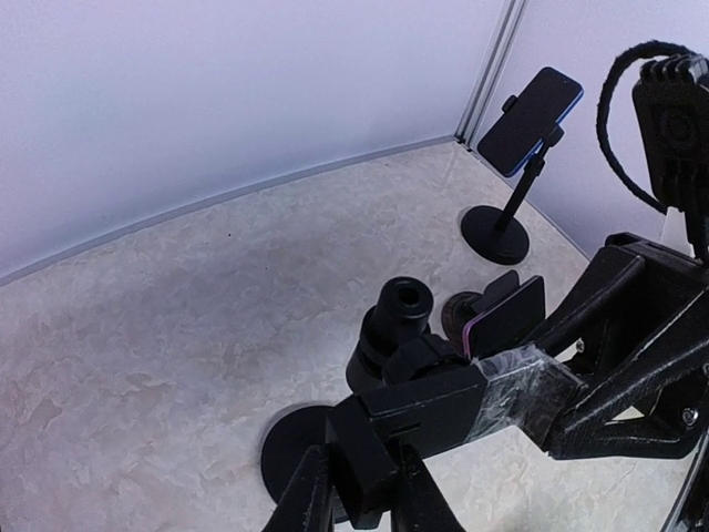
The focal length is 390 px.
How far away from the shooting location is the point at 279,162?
570 millimetres

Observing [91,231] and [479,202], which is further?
[479,202]

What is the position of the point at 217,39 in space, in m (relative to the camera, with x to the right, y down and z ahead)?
(-0.155, -0.256, 0.371)

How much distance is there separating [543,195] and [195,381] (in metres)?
0.694

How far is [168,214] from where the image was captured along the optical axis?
0.491m

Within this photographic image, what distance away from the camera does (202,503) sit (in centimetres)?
27.8

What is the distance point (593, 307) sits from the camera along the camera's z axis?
0.121m

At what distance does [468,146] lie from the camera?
0.809 metres

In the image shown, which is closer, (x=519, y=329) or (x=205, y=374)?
(x=205, y=374)

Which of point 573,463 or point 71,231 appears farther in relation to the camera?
point 71,231

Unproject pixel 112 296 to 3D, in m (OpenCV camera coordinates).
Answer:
(-0.277, 0.034, 0.387)

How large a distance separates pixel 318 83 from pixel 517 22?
0.425 m

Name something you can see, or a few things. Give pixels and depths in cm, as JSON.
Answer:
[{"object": "blue phone", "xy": [532, 116], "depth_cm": 40.3}, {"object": "black clamp block", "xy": [432, 410], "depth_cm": 9.2}]

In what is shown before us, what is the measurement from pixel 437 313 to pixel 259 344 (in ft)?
0.687

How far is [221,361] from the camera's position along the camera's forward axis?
37.0cm

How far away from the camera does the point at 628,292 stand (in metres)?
0.124

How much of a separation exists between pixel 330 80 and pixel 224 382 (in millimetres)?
417

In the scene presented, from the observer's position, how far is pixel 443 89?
25.95 inches
